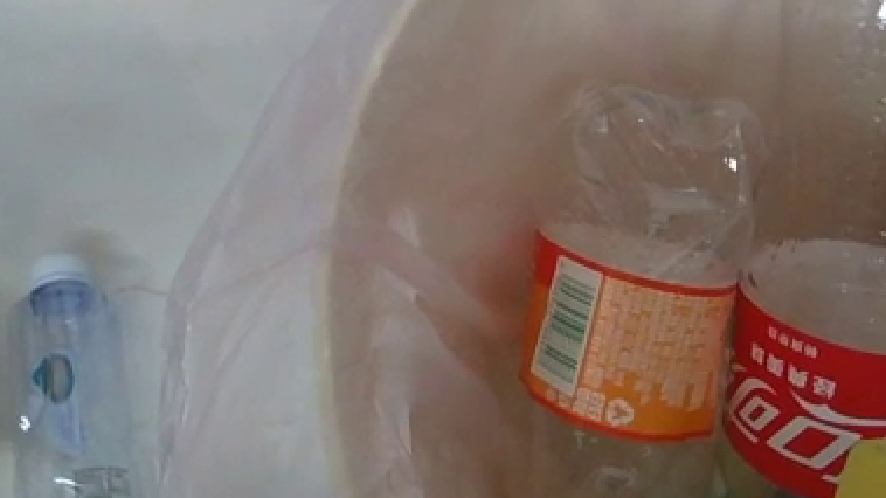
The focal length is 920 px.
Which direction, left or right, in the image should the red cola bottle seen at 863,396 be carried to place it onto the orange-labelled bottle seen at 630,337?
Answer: left
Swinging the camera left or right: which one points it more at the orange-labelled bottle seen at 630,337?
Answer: right
